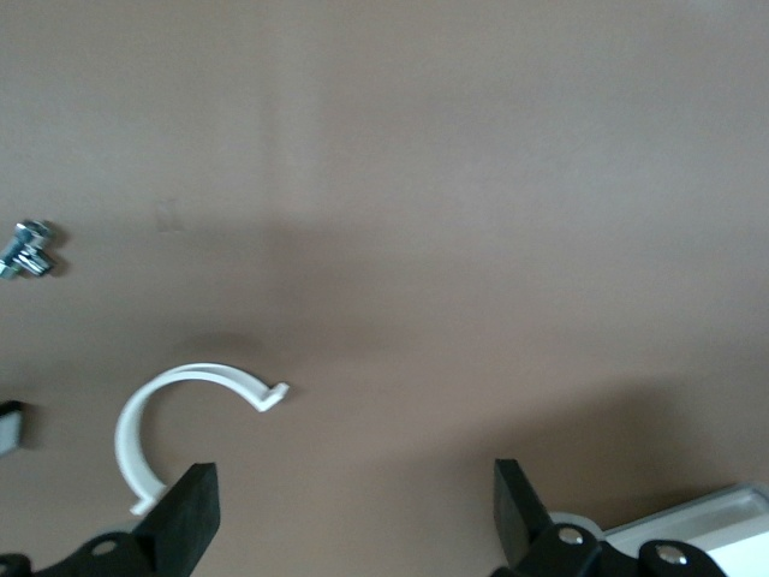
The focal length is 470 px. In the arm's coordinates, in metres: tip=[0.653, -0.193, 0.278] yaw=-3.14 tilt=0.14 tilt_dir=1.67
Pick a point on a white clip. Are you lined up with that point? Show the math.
White clip: at (139, 477)
Where the gripper would land: (373, 292)
Gap right in the image ~ -0.234 m
Gap up in the image ~ -0.179 m
Image right, in the arm's axes = (cos(yaw), sin(yaw)) = (cos(-3.14), sin(-3.14)) = (-1.000, -0.002)
Image up, in the arm's axes = (-sin(yaw), cos(yaw)) = (0.002, -1.000)
Move = gap right * image right + gap up * image up = -0.234 * (-1.000, -0.002) + (-0.179) * (0.002, -1.000) = (0.234, 0.179) m
Goal = tip + move = (0.653, -0.193) + (0.234, 0.179) = (0.887, -0.014) m
Length of the move = sqrt(0.234**2 + 0.179**2) = 0.295 m
Lined up (within 0.02 m)? 0.295 >= 0.02, so no
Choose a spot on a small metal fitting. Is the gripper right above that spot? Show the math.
Small metal fitting: at (22, 255)
Where the gripper would land: (373, 292)
Gap right in the image ~ -0.312 m
Gap up in the image ~ 0.043 m
Image right, in the arm's axes = (cos(yaw), sin(yaw)) = (cos(-3.14), sin(-3.14)) = (-1.000, -0.002)
Image up, in the arm's axes = (-sin(yaw), cos(yaw)) = (0.002, -1.000)
Move = gap right * image right + gap up * image up = -0.312 * (-1.000, -0.002) + 0.043 * (0.002, -1.000) = (0.312, -0.042) m
Goal = tip + move = (0.653, -0.193) + (0.312, -0.042) = (0.965, -0.235) m
Length of the move = sqrt(0.312**2 + (-0.042)**2) = 0.315 m
Lined up (within 0.02 m)? 0.315 >= 0.02, so no
